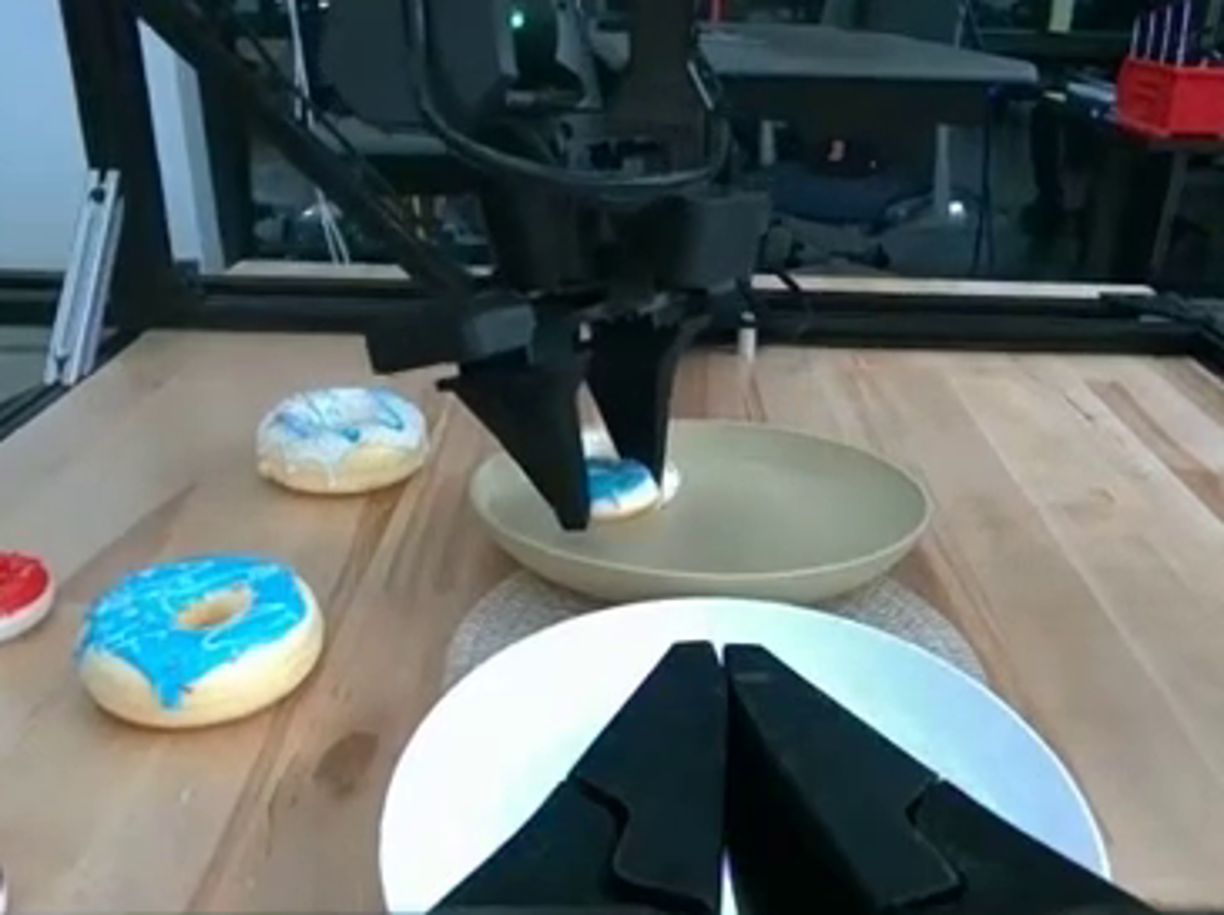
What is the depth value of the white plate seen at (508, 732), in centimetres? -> Maybe 33.4 cm.
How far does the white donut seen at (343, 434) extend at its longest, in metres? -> 0.081 m or so.
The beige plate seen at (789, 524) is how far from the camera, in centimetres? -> Approximately 49.1 cm.
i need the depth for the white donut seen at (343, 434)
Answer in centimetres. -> 53.1 cm, roughly.
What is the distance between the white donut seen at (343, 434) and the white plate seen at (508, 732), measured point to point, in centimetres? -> That's roughly 24.4 cm.
